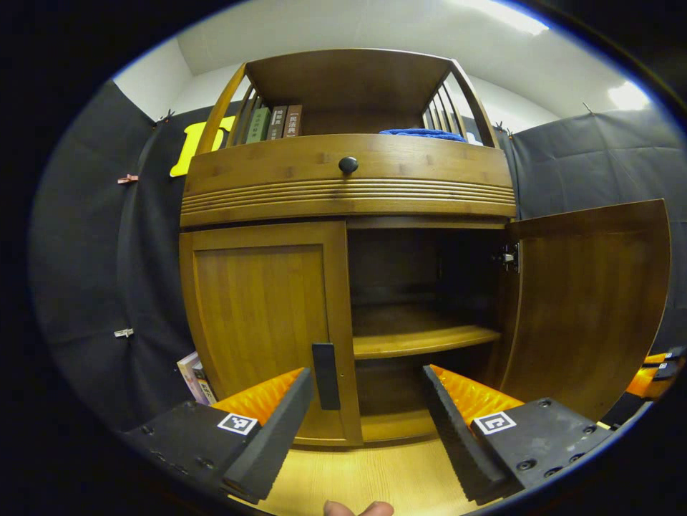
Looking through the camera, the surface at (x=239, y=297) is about 0.325 metres away.
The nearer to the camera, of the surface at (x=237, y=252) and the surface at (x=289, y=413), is the surface at (x=289, y=413).
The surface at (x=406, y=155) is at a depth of 0.307 metres.
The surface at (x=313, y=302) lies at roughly 0.326 metres from the camera.
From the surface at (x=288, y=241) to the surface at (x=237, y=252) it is 0.085 metres.
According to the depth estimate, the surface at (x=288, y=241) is 0.319 metres from the camera.
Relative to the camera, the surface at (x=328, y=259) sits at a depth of 0.322 metres.
